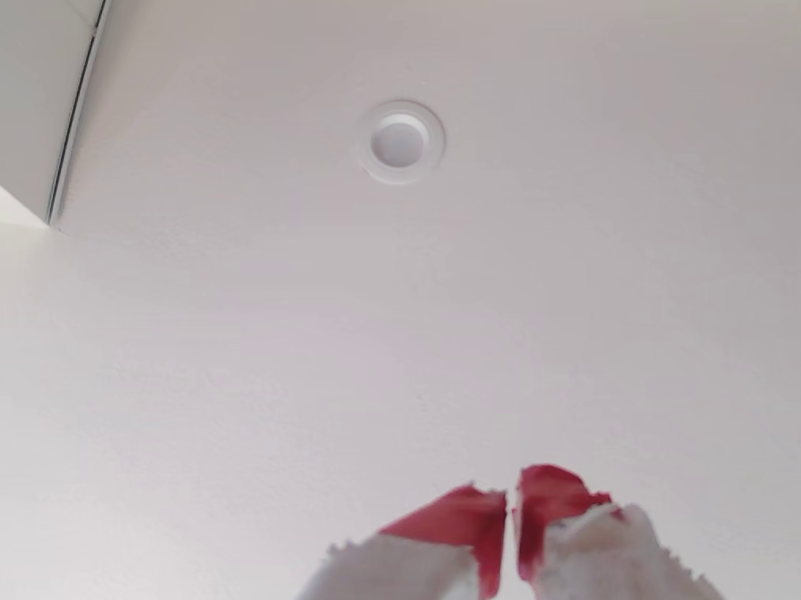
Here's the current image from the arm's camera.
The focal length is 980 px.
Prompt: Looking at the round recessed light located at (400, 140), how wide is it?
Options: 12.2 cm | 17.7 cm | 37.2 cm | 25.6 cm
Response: 12.2 cm

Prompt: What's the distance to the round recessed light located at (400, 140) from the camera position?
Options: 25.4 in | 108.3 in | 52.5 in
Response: 52.5 in

